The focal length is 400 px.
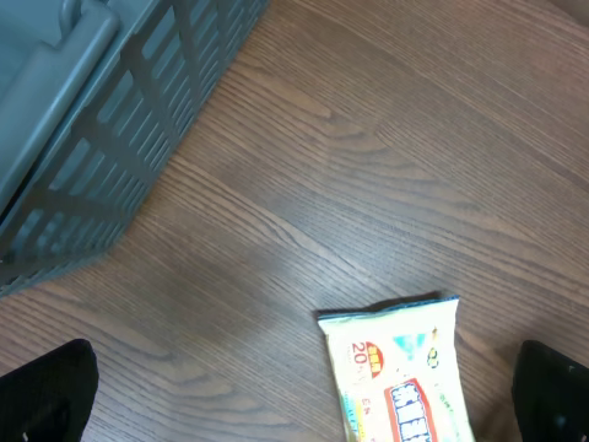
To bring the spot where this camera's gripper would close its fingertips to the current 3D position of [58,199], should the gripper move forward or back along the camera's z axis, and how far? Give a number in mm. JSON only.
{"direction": "forward", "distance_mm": 85}

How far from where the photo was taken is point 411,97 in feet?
1.381

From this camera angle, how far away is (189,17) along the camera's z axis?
0.679 feet

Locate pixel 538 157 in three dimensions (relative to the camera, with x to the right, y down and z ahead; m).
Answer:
(0.267, -0.069, 0.431)

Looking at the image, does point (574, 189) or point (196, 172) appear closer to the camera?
point (196, 172)

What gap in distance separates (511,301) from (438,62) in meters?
0.266

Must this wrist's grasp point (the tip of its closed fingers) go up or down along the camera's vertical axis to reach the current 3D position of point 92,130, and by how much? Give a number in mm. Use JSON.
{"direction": "up", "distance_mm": 73}

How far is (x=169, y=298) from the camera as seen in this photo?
0.377 meters

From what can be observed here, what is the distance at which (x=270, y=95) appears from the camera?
404 mm

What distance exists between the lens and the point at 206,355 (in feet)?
1.233

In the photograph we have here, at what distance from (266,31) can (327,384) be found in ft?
1.181

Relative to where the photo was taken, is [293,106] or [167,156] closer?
[167,156]

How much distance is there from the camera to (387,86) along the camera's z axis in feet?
1.375

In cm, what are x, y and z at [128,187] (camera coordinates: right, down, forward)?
(-11.6, -2.4, 27.9)

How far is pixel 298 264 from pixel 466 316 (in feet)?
0.599

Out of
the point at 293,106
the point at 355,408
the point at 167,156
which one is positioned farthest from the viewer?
the point at 293,106

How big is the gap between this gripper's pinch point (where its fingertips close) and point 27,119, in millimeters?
115

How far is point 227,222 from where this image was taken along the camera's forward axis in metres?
0.388

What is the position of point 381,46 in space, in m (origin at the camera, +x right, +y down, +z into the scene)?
(0.092, -0.186, 0.422)

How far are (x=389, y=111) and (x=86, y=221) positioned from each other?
309mm

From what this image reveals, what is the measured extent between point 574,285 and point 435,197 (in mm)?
183

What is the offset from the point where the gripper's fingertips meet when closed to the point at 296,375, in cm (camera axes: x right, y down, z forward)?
(0.2, 11.4, 28.8)

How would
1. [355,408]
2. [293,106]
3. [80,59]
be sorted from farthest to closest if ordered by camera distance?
[293,106]
[355,408]
[80,59]

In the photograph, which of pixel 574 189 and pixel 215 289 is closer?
pixel 215 289

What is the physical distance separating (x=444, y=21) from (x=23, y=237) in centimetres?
44.6

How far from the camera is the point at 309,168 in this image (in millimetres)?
402

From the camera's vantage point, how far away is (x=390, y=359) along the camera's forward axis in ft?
1.265
